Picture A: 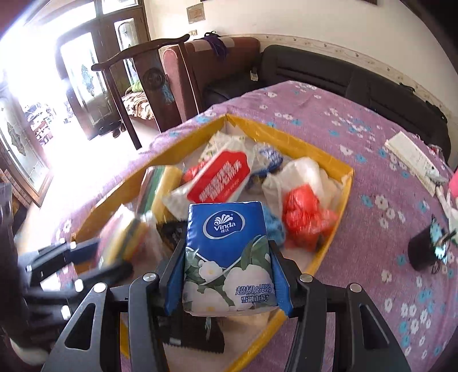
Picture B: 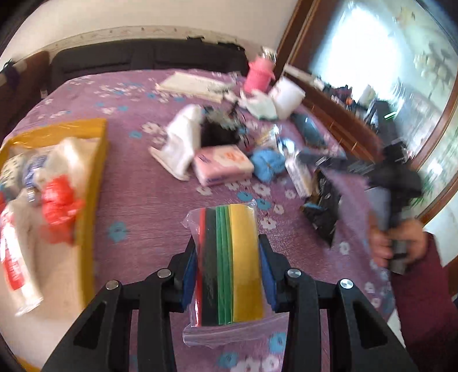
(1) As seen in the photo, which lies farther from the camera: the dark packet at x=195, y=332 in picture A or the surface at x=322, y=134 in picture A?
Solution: surface at x=322, y=134 in picture A
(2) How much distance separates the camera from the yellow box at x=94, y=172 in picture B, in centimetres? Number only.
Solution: 15.1
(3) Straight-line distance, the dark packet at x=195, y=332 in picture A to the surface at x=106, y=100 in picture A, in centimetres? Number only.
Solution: 321.5
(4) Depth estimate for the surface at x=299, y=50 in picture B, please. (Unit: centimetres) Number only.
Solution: 109.2
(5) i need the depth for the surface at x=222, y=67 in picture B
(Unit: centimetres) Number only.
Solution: 130.7
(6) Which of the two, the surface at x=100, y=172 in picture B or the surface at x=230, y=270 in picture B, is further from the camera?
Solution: surface at x=100, y=172 in picture B
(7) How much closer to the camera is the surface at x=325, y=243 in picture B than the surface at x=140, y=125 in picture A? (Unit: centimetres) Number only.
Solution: 179.3
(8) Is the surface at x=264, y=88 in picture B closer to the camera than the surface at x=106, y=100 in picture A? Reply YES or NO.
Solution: YES
